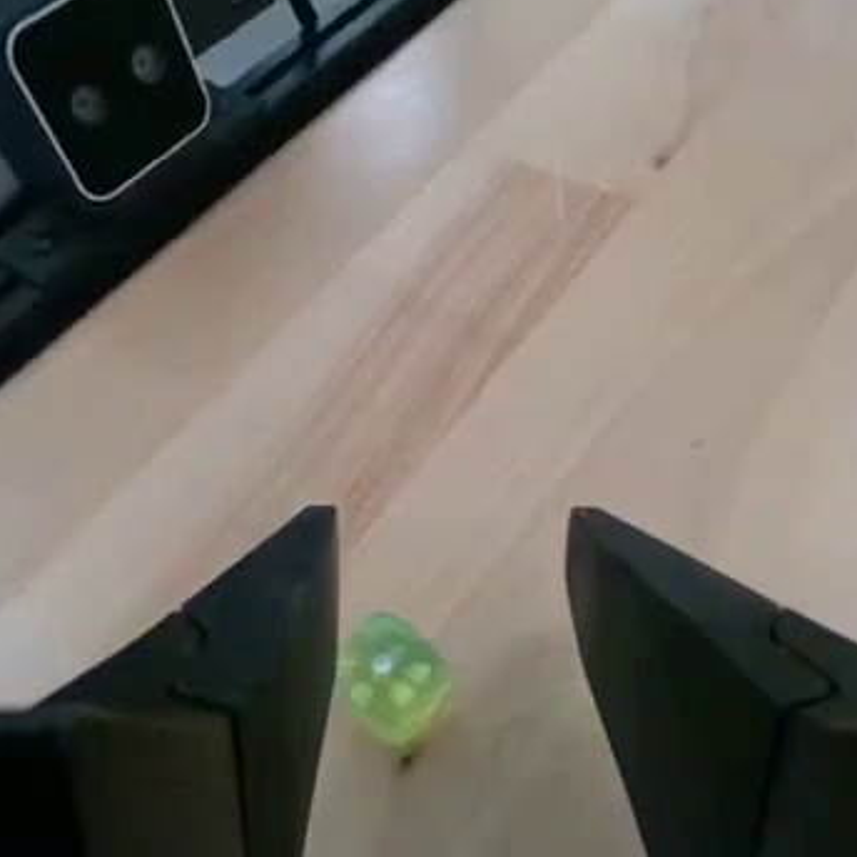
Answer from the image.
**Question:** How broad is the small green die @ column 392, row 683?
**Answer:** 18 millimetres.

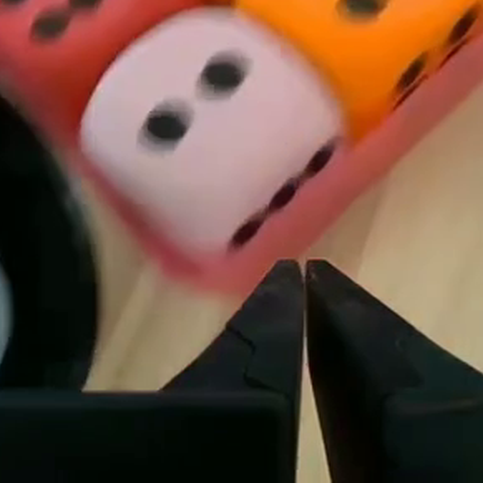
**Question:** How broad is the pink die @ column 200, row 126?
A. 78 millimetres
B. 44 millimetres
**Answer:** A. 78 millimetres

